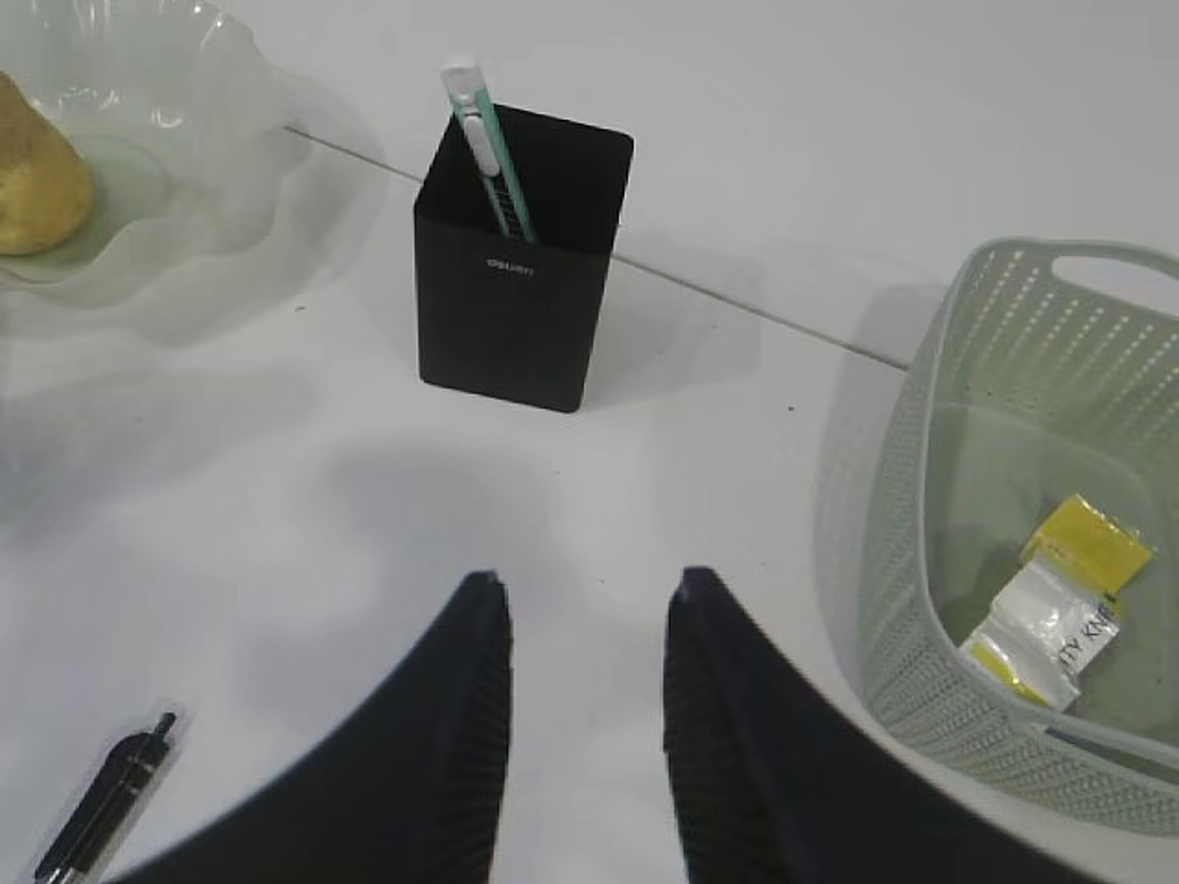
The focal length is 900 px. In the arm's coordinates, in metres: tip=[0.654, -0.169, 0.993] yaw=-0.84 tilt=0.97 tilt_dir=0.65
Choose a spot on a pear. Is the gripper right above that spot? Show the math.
Pear: pixel (34, 175)
Spot straight below the gripper: (498, 810)
Offset right in the image: about -0.210 m
Offset up in the image: about 0.253 m
Image right, in the arm's axes = (cos(yaw), sin(yaw)) = (cos(-0.84), sin(-0.84)) = (0.667, -0.745)
Image up, in the arm's axes = (-sin(yaw), cos(yaw)) = (0.745, 0.667)
Move = offset right * image right + offset up * image up = -0.210 * (0.667, -0.745) + 0.253 * (0.745, 0.667) = (0.048, 0.325) m
Target = tip + move = (0.654, -0.169) + (0.048, 0.325) = (0.702, 0.156) m
Length of the move = sqrt(0.048^2 + 0.325^2) = 0.329 m
Lined up (within 0.02 m)? 0.329 >= 0.02, so no
